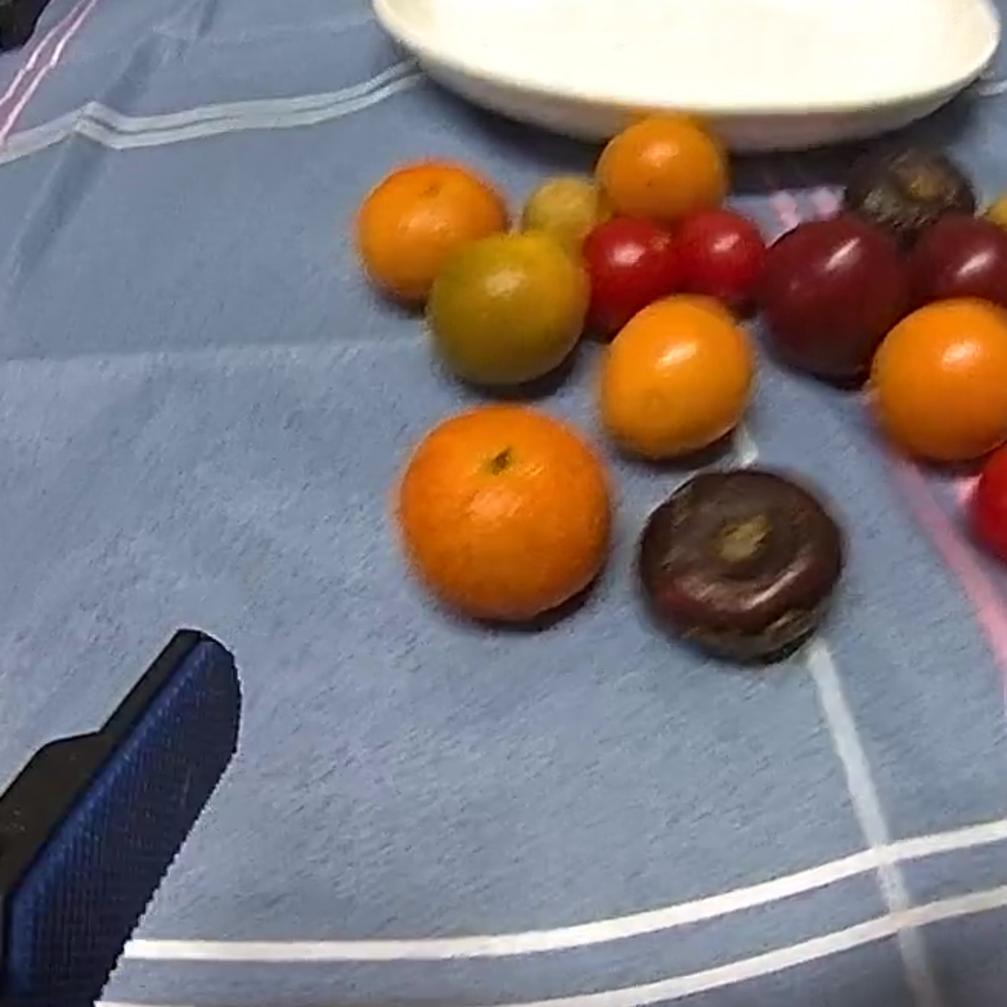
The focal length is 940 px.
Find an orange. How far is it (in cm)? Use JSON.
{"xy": [503, 501], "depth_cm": 17.6}
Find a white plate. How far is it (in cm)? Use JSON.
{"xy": [563, 9], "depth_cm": 39.6}
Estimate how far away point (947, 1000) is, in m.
0.13
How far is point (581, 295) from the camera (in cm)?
23.1
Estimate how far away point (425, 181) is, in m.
0.25
